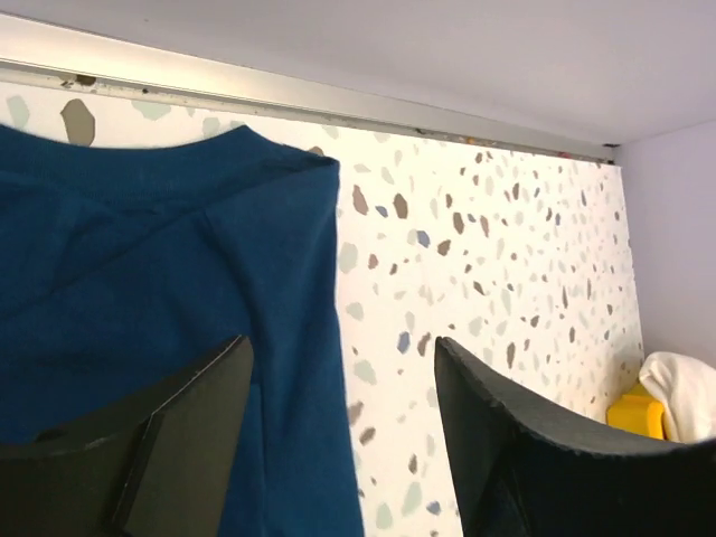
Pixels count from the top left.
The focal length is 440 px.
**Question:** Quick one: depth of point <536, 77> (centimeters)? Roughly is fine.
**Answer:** Around 34 cm

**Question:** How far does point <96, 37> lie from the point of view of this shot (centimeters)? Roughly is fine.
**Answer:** Around 20 cm

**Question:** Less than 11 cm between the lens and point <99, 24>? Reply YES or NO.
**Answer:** NO

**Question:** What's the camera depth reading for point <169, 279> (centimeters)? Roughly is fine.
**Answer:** Around 20 cm

